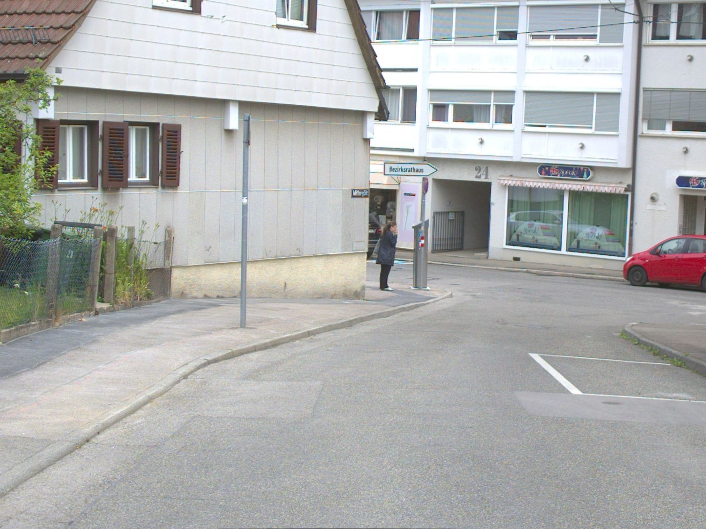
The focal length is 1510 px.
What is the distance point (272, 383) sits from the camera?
51.3ft

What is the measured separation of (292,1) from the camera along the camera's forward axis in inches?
1082

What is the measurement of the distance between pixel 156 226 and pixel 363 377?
30.4ft

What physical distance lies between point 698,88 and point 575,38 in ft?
20.7

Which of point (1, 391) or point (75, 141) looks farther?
point (75, 141)

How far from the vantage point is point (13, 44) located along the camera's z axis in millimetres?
23044

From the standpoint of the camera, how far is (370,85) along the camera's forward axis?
29.4 m

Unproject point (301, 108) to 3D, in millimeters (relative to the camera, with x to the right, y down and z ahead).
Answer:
(-959, -2869, 27933)

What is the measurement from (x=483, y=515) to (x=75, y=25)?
52.4ft

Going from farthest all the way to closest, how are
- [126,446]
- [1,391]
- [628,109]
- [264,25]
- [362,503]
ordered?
[628,109] > [264,25] > [1,391] > [126,446] > [362,503]

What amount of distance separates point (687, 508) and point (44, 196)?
15.4 m

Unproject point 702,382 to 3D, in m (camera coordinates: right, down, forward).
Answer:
(4.17, 1.40, 18.11)

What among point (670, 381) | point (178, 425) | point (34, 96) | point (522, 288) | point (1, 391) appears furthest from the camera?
point (522, 288)

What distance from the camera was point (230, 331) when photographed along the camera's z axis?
2077 cm

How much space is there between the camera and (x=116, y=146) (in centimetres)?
2387

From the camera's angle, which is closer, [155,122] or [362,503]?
[362,503]

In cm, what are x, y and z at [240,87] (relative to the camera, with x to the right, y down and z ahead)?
(-195, -305, 2612)

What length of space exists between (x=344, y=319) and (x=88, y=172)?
186 inches

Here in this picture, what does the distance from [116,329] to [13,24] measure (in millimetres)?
6600

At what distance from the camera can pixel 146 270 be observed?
2318 centimetres

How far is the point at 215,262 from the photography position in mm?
26176

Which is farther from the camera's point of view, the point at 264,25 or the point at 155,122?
the point at 264,25

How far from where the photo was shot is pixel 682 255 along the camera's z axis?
4267cm
